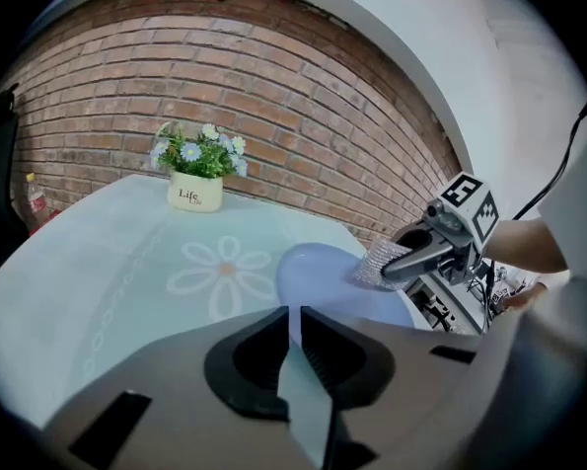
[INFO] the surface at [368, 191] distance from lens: 59 cm
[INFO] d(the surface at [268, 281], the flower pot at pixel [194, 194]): 23 cm
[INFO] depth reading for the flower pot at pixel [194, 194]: 26 cm
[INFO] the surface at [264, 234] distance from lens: 32 cm
